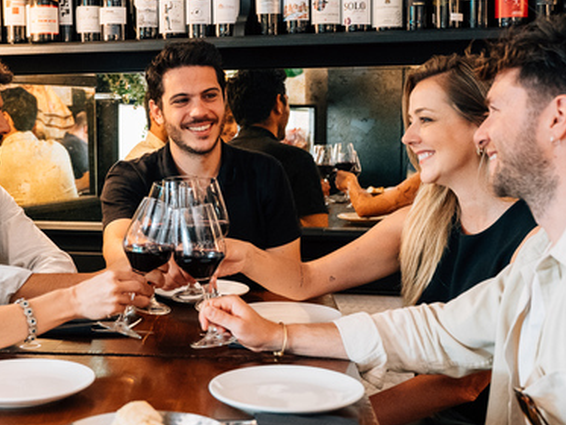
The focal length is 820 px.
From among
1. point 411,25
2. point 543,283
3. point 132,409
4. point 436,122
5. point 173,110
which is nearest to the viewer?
point 132,409

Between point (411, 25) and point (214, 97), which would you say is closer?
point (214, 97)

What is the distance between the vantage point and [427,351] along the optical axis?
1.59 m

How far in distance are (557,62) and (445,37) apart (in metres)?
1.65

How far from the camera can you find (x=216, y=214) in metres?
1.47

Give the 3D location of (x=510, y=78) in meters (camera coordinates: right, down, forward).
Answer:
(0.35, -0.21, 1.33)

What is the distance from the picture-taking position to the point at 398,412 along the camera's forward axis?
1726 mm

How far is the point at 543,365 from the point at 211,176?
1.42 metres

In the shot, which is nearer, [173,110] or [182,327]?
[182,327]

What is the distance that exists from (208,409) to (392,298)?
2.00 meters

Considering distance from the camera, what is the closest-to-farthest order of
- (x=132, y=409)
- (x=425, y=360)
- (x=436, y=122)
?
(x=132, y=409), (x=425, y=360), (x=436, y=122)

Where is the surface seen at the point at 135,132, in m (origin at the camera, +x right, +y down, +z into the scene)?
(-0.60, -0.33, 3.33)

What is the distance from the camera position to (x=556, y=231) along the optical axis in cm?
132

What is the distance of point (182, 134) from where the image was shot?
247cm

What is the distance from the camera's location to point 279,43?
294 centimetres

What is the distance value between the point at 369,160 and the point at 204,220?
73.9 inches

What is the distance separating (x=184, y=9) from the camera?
3026 millimetres

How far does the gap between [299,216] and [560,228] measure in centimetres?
188

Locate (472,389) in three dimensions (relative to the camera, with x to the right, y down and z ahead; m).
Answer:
(0.38, 0.36, 1.74)

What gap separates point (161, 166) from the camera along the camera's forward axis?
2.52 meters

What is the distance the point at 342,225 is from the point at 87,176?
1.07 m

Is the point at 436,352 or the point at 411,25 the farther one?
the point at 411,25

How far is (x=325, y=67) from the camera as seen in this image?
125 inches
